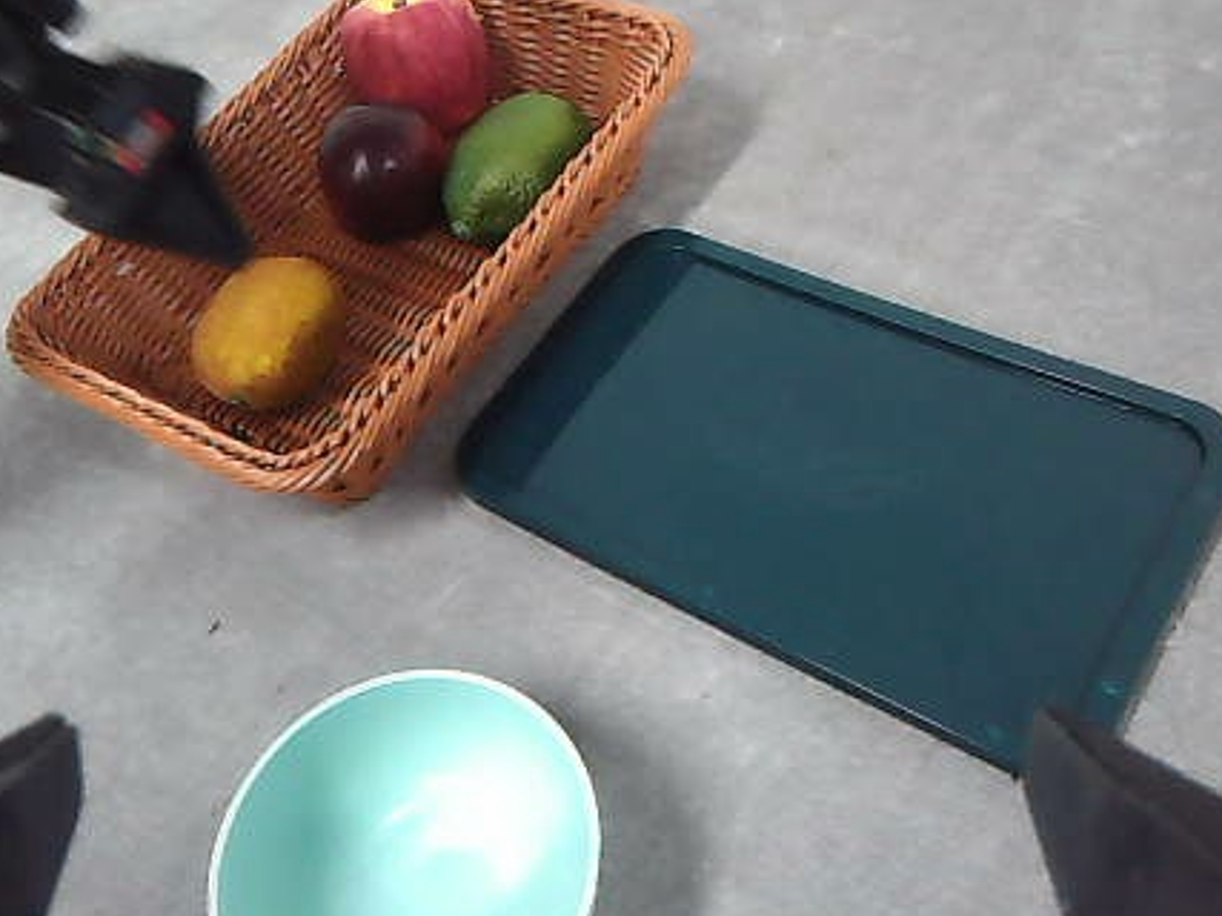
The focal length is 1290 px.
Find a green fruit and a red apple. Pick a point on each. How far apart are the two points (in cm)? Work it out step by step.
Green fruit: at (519, 144), depth ≈ 55.7 cm
Red apple: at (410, 38), depth ≈ 59.3 cm
Gap in the image plane ≈ 7.6 cm
Depth gap = 59.3 − 55.7 = 3.6 cm
Distance = √(gap in the image plane² + depth gap²) = √(7.6² + 3.6²) = 8.4 cm
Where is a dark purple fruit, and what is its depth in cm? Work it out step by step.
Location: (379, 153)
Edge pixels: (375, 241), (388, 107)
Size in the image = √((388 − 375)² + (241 − 107)²) = 135 px
Real size ≈ 6.0 cm
Depth = focal length × real size / size in the image = 1290 × 6.0 / 135 = 57.3 cm
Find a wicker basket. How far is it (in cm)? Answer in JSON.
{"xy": [101, 330], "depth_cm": 57.7}
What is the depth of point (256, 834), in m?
0.409
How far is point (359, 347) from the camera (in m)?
0.573
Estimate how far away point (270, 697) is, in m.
0.489
